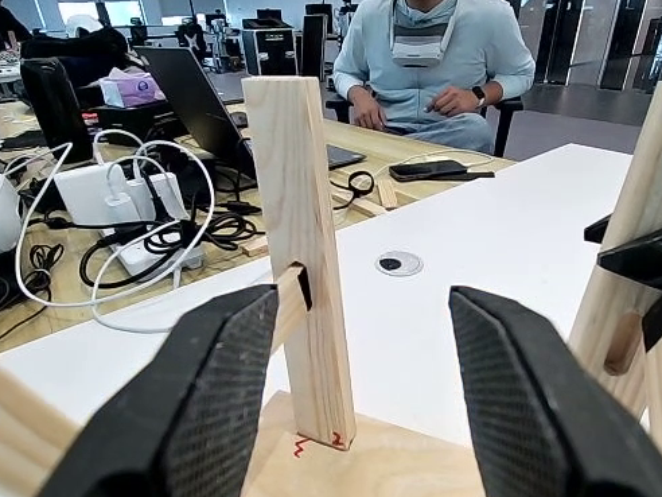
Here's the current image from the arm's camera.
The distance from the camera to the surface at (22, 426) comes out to 0.087 m.
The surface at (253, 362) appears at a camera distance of 0.085 m.
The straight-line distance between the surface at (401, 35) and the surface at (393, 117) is 0.235 m.
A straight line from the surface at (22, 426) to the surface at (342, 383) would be 0.147 m long.
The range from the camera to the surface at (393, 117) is 1.410 m.
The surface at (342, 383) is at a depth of 0.212 m.
